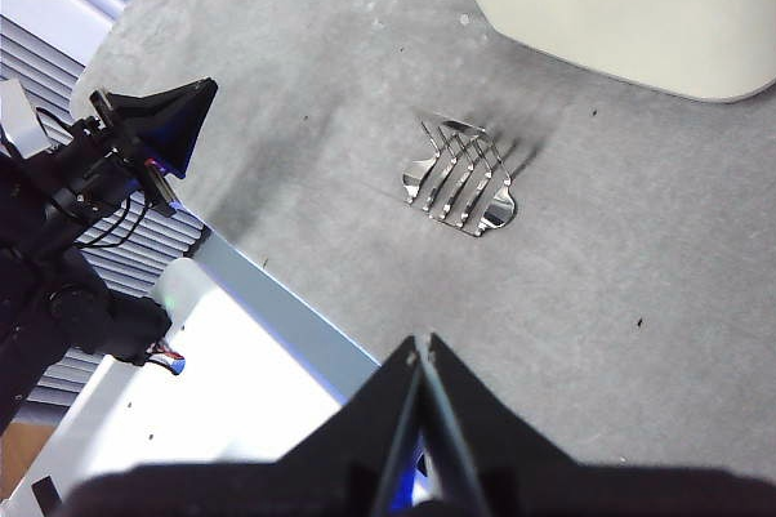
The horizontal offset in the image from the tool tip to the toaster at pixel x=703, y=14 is 15.0 centimeters right.
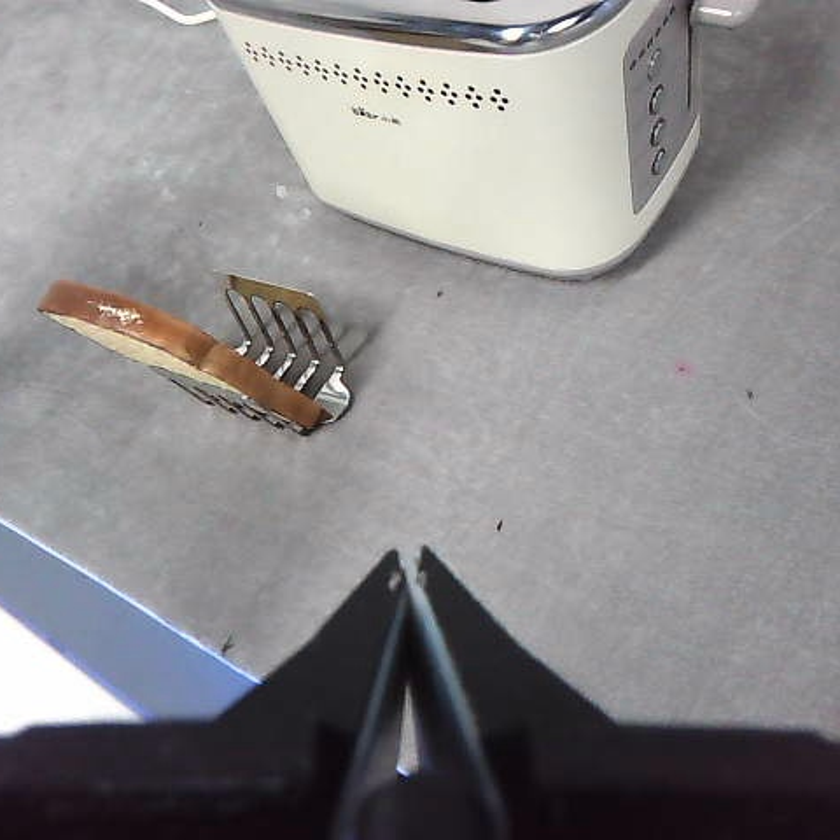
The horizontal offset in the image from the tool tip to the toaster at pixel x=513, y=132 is 4.9 centimeters right.
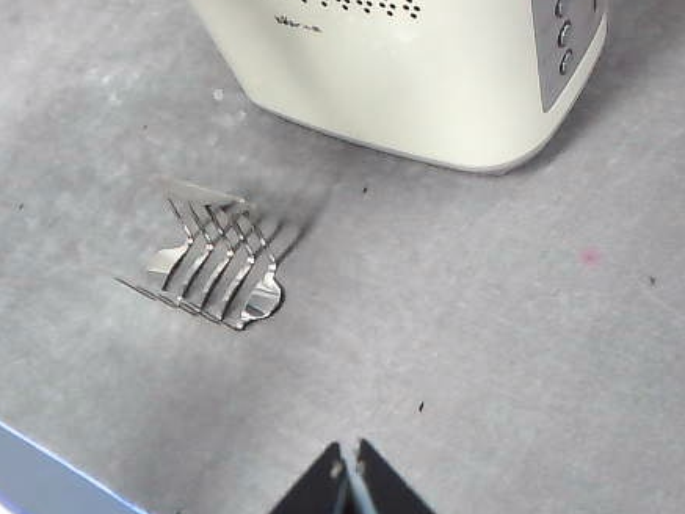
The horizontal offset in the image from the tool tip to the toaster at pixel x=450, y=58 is 5.2 centimeters right.
